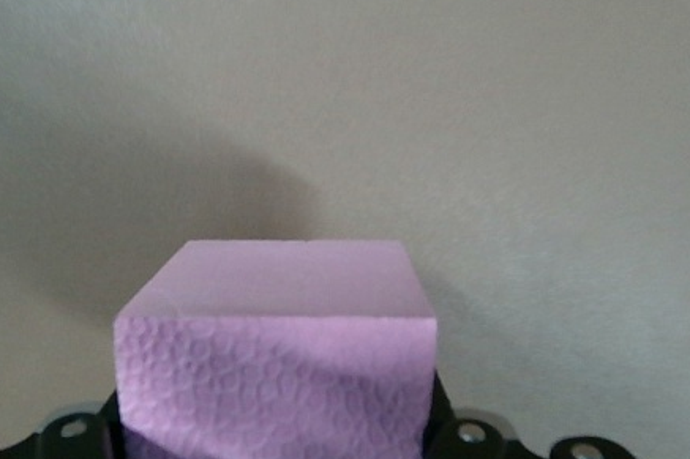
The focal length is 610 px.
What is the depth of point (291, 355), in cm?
11.5
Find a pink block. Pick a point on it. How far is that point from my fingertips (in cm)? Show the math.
Where the fingertips would meet: at (288, 390), depth ≈ 16.4 cm
Pink block: at (275, 361), depth ≈ 11.5 cm
Ahead = object depth - fingertip depth = 11.5 - 16.4 = -4.9 cm
Right of the fingertips ≈ 0.1 cm
Down from the fingertips ≈ -2.4 cm
Distance = √(ahead² + right² + down²) = √((-4.9)² + 0.1² + (-2.4)²) = 5.5 cm
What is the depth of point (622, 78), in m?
0.230
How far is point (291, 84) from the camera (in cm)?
22.1
